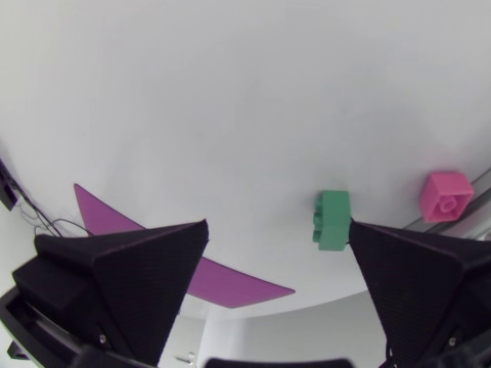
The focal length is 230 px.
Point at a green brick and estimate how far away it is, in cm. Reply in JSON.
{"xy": [332, 217], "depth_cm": 14.5}
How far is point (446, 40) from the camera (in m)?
0.081
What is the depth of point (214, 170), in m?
0.162
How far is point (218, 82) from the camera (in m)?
0.117
